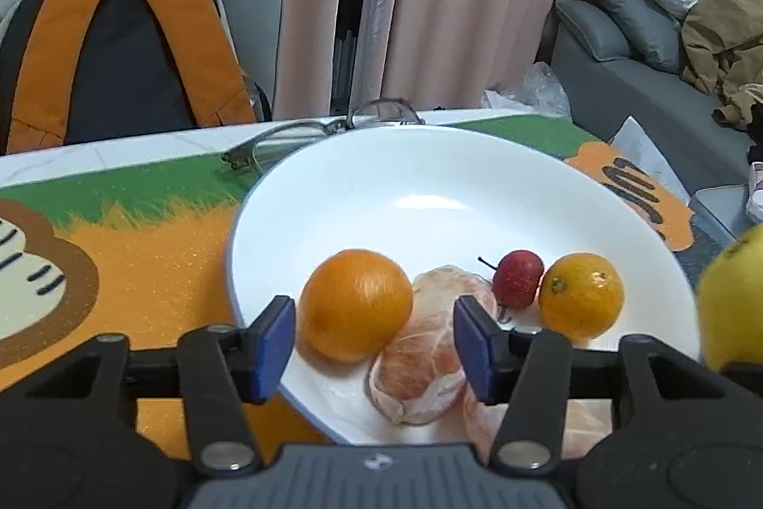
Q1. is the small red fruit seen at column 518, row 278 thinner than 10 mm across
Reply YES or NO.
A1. NO

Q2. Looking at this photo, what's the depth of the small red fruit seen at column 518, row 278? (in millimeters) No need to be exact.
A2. 215 mm

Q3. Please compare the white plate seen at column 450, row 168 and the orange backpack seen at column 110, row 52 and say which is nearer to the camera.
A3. the white plate

